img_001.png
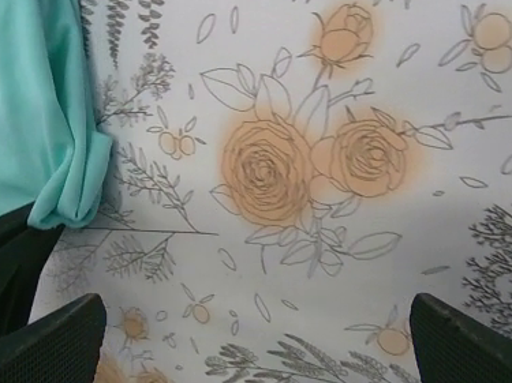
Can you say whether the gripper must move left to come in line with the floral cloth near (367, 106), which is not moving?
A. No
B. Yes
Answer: A.
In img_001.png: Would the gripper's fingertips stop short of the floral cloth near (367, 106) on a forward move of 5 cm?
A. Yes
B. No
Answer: A.
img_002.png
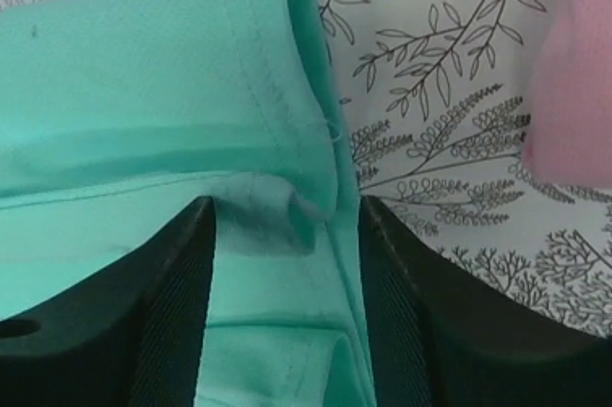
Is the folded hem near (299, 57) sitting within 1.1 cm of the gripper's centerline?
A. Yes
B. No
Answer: B.
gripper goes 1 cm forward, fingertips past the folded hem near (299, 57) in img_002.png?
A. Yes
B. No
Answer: B.
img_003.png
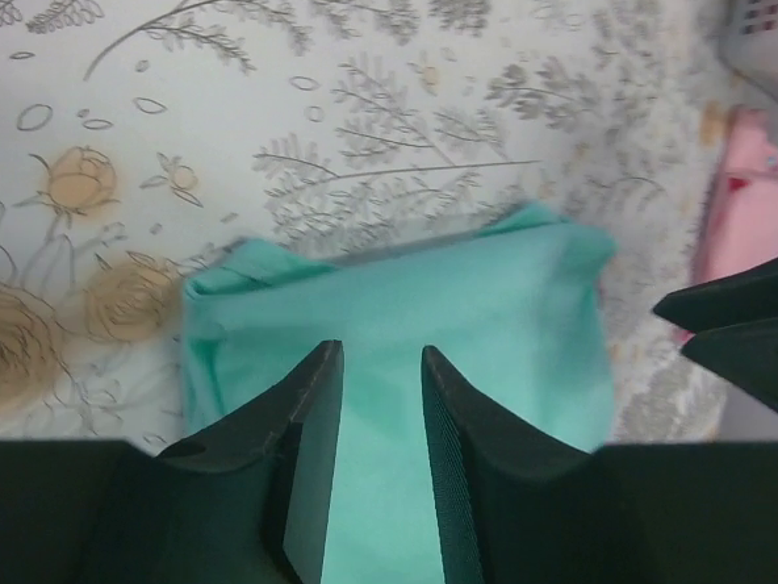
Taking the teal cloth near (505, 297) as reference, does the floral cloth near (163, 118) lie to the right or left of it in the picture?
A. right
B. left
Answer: B.
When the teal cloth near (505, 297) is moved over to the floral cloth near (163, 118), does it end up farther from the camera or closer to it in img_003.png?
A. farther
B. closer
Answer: B.
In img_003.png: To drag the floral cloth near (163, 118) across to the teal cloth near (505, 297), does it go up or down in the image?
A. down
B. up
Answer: A.
